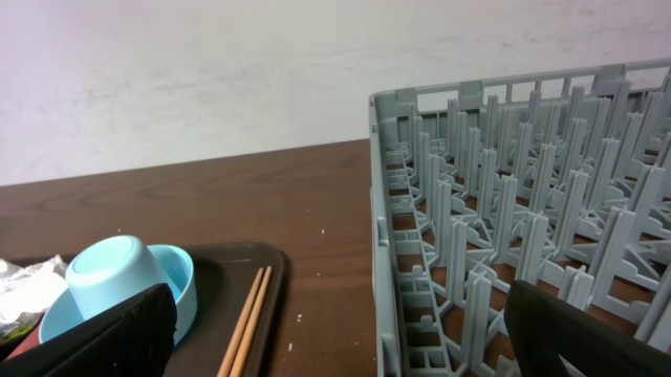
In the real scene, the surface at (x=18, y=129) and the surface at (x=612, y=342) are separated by 851 mm, point to point.
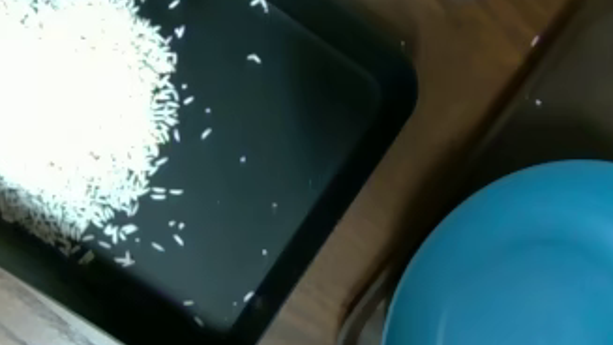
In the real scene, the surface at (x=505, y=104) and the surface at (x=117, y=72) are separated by 210 mm, point to point.
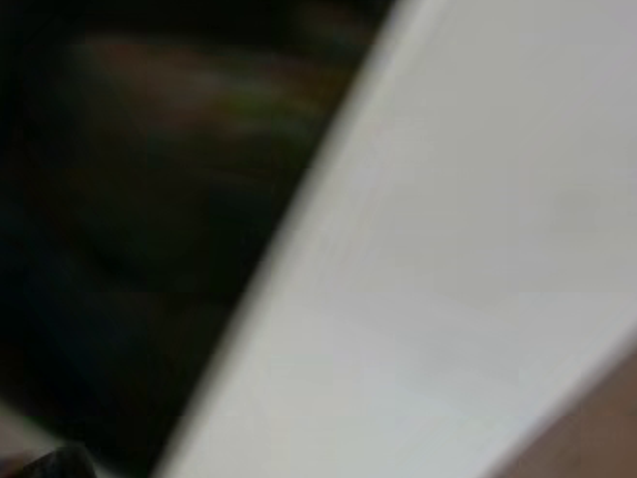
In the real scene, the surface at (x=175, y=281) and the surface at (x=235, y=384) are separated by 604 mm, point to point.
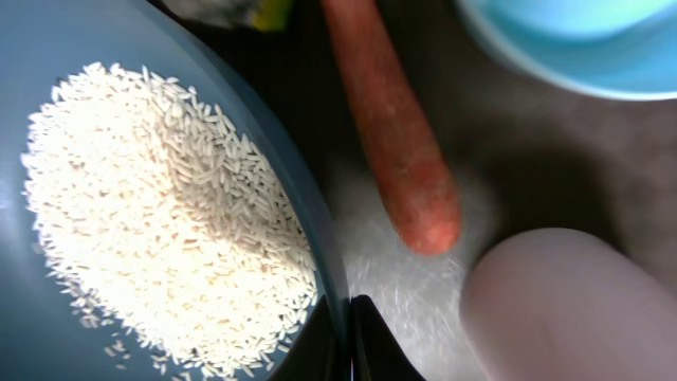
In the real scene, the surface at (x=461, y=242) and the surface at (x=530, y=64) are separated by 77 mm, point to point.
